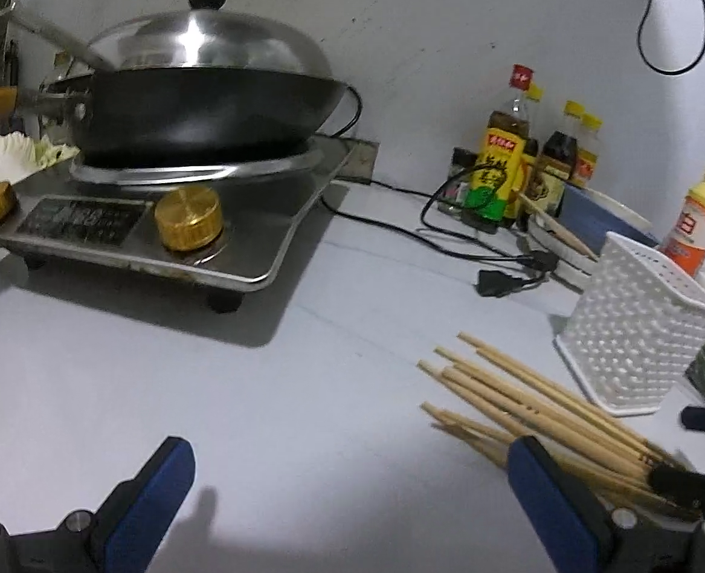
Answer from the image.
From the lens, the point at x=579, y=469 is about 17.9cm away.
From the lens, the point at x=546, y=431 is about 20.6cm away.
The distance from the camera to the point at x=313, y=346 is 24.8cm.
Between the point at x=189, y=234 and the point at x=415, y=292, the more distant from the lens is the point at x=415, y=292.
